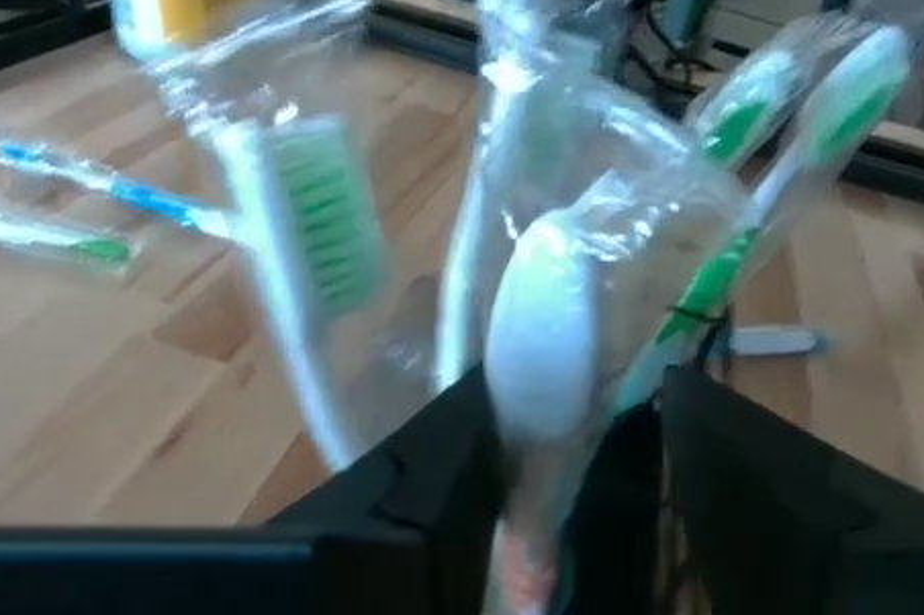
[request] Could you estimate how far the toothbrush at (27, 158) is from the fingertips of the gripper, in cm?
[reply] 39.7 centimeters
